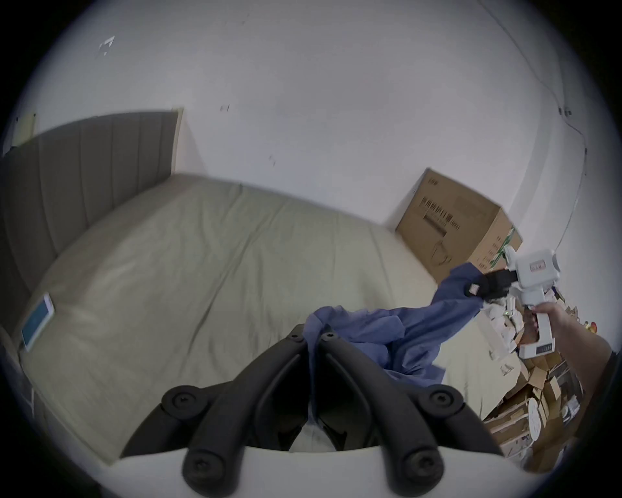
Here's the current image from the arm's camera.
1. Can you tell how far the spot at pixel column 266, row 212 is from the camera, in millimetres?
approximately 746 millimetres
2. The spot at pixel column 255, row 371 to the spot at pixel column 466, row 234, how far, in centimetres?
approximately 99 centimetres
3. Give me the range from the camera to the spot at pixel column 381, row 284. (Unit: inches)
approximately 24 inches
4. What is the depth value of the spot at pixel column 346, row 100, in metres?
approximately 0.75 metres
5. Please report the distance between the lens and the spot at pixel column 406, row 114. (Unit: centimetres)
approximately 79 centimetres
